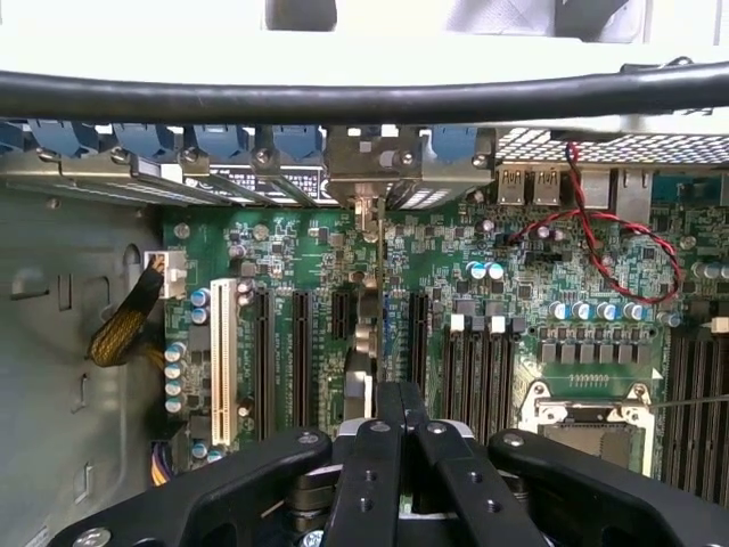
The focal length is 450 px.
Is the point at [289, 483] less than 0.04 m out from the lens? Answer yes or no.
No
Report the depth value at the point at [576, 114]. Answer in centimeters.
8.0 cm
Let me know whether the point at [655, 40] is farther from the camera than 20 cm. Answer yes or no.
Yes
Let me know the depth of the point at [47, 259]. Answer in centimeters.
16.2 cm
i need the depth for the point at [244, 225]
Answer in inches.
9.4 in
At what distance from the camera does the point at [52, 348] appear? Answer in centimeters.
16.6 cm
